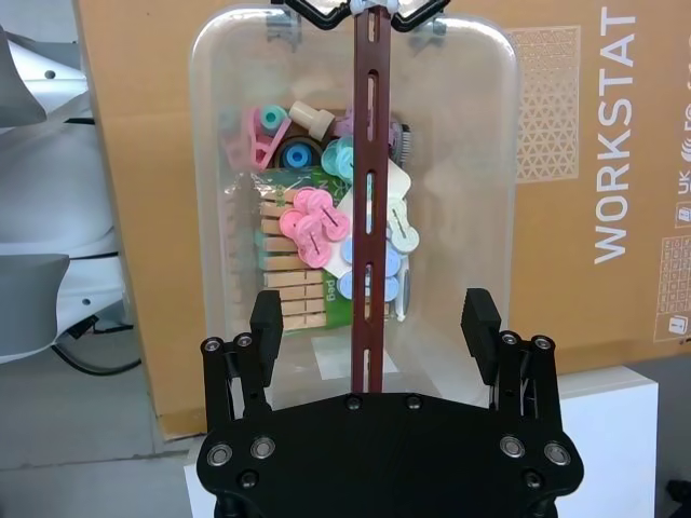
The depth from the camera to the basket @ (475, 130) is 0.293 m.
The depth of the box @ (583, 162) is 0.437 m.
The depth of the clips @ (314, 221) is 0.336 m.
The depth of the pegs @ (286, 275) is 0.368 m.
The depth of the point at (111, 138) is 0.370 m.
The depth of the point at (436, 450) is 0.107 m.
